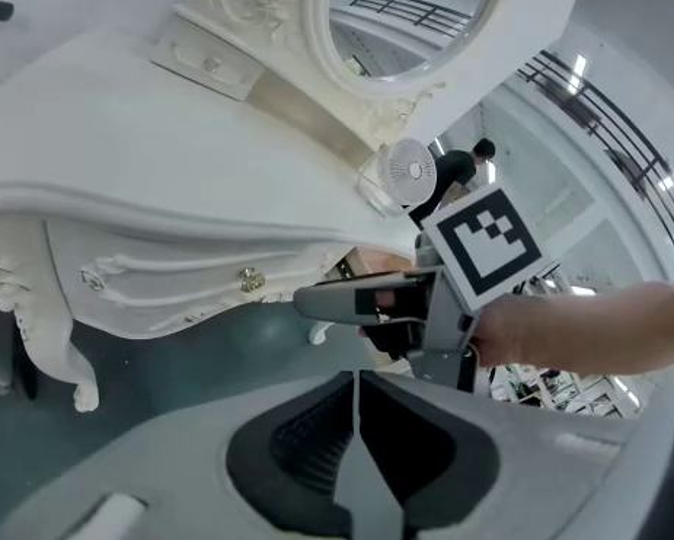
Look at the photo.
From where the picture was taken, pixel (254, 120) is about 0.326 meters away.
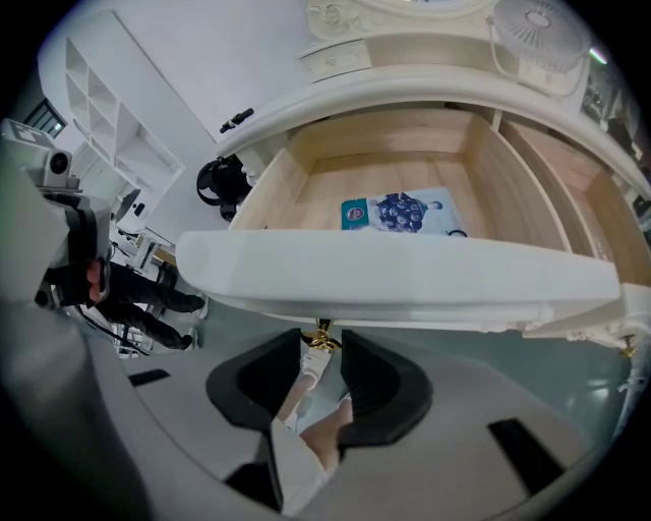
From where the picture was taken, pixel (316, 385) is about 0.608 meters away.
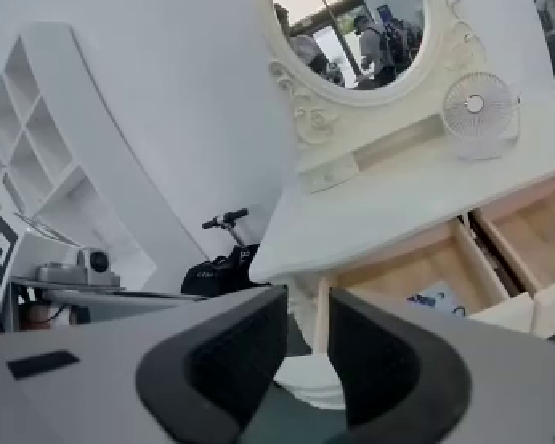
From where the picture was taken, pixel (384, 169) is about 0.622 meters away.
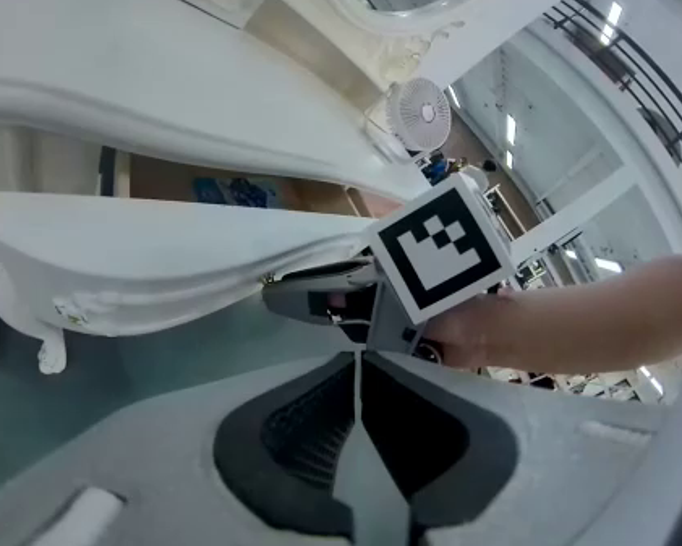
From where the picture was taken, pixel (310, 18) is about 0.286 meters away.
